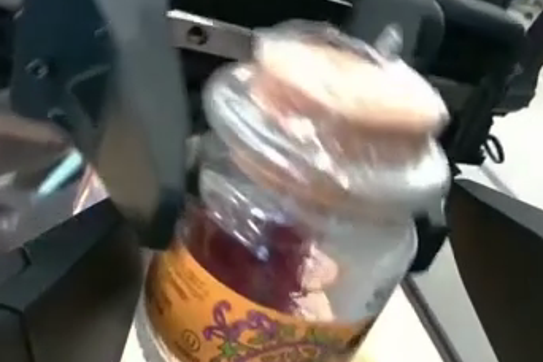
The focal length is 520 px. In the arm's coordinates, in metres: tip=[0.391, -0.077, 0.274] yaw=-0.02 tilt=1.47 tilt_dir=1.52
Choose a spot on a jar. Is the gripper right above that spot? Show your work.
Jar: at (291, 218)
Where the gripper would land: below the image
Offset right in the image ≈ -0.008 m
Offset up in the image ≈ -0.026 m (measured in the arm's xy plane; from this camera angle, the point appears above the landing spot)
Image right, in the arm's axes = (cos(yaw), sin(yaw)) = (cos(-0.02), sin(-0.02)) = (1.000, -0.020)
Image up, in the arm's axes = (-sin(yaw), cos(yaw)) = (0.020, 1.000)
Move = offset right × image right + offset up × image up = -0.008 × (1.000, -0.020) + (-0.026) × (0.020, 1.000) = (-0.009, -0.026) m
Goal = tip + move = (0.391, -0.077) + (-0.009, -0.026) = (0.382, -0.103) m
Length of the move = √((-0.009)² + (-0.026)²) = 0.028 m
Lined up (within 0.02 m)? 0.028 ≥ 0.02, so no
